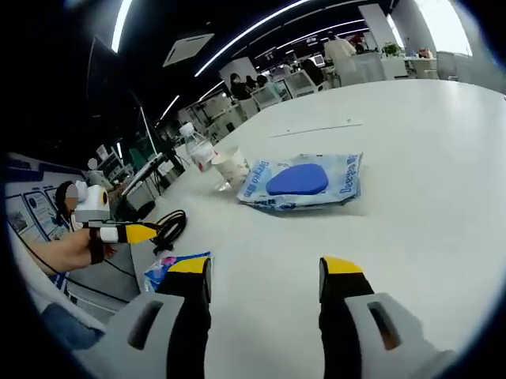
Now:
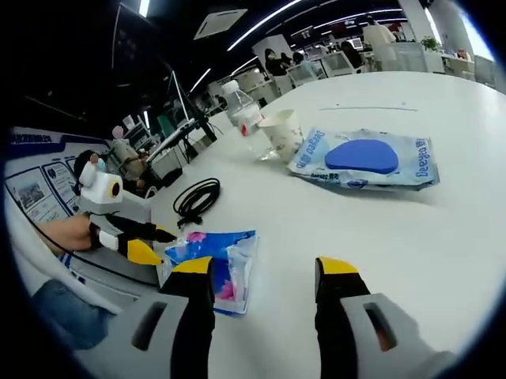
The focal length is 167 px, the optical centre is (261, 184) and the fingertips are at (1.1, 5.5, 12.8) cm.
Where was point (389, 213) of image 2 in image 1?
[318, 228]
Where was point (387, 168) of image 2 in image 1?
[316, 189]
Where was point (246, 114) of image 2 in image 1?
[201, 153]
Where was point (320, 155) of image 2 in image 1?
[263, 184]
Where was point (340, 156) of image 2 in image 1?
[278, 183]
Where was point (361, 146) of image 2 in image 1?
[297, 171]
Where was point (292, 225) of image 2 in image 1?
[240, 245]
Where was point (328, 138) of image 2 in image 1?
[272, 167]
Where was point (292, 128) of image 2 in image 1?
[238, 162]
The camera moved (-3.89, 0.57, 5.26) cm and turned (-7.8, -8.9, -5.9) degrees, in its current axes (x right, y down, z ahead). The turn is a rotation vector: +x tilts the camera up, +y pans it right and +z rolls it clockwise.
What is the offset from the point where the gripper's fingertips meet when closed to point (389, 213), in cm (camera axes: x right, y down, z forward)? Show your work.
Same point in image 1: (318, 228)
Lens distortion: too large to triangulate
Estimated depth ≈ 13.3 cm
Right of the camera ≈ 13.2 cm
Down from the camera ≈ 3.0 cm
From the fingertips = (right, down, depth) - fingertips = (13.2, 3.0, 13.3) - (1.1, 5.5, 12.8) = (12.1, -2.5, 0.5) cm
If I closed now, would that point be between the fingertips? no
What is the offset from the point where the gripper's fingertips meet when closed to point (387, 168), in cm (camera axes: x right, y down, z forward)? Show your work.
Same point in image 1: (316, 189)
Lens distortion: too large to triangulate
Estimated depth ≈ 15.4 cm
Right of the camera ≈ 14.8 cm
Down from the camera ≈ -1.9 cm
From the fingertips = (right, down, depth) - fingertips = (14.8, -1.9, 15.4) - (1.1, 5.5, 12.8) = (13.7, -7.4, 2.6) cm
If I closed now, would that point be between the fingertips? no
